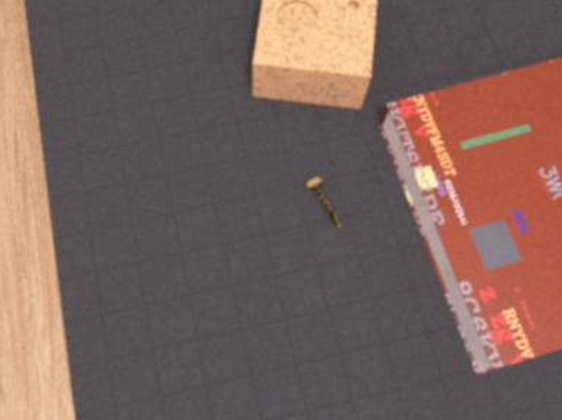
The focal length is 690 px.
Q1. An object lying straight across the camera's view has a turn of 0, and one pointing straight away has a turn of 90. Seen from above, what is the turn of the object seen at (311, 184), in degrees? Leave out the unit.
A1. 63

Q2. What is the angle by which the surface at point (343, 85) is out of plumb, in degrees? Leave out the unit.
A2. 0

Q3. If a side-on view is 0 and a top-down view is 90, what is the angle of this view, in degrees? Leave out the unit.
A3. 72

